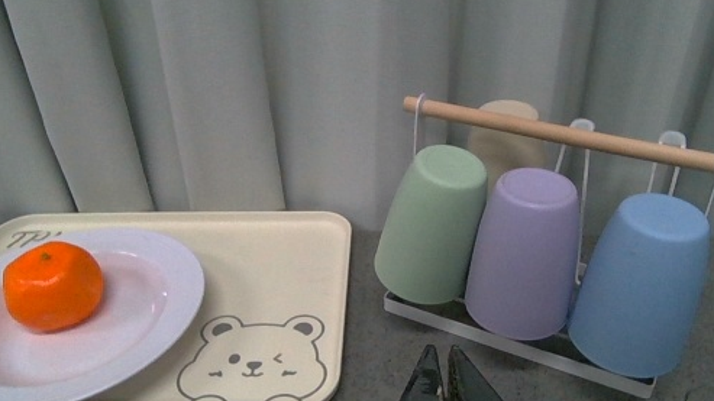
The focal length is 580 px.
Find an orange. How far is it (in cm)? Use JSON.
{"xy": [52, 285], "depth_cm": 46.0}
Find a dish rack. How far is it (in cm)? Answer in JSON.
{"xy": [555, 351], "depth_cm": 45.6}
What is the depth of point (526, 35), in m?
0.528
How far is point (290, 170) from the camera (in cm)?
62.7
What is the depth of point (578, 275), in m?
0.427
